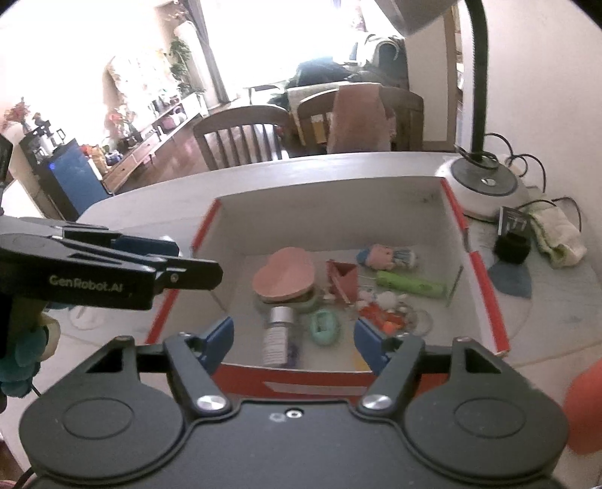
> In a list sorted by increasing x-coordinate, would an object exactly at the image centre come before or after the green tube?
Before.
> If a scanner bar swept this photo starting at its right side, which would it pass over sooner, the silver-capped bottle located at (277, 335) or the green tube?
The green tube.
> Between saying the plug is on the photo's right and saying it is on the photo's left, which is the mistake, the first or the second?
The second.
